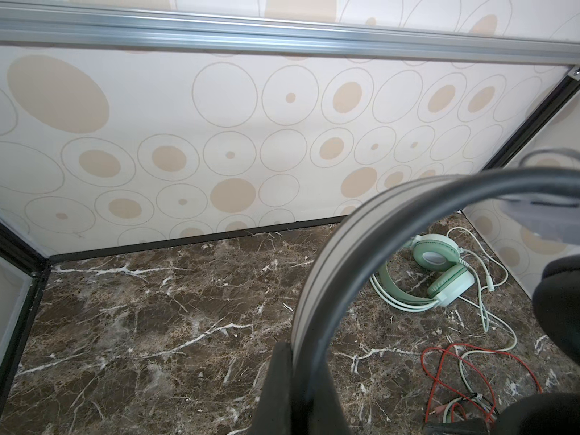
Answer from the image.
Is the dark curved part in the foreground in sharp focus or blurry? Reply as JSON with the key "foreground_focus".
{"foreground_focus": "blurry"}
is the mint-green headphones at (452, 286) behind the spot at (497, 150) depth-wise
no
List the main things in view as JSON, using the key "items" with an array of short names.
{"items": ["mint-green headphones", "pale cable", "red cable", "dark marbled surface", "patterned wall panels", "metal rail", "dark curved gripper part"]}
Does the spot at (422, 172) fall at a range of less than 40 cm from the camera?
no
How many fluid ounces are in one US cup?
8 fluid ounces
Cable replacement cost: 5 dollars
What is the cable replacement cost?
5 dollars
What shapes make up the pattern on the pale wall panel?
Circles and ovals
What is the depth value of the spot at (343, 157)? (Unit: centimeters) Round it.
57 cm
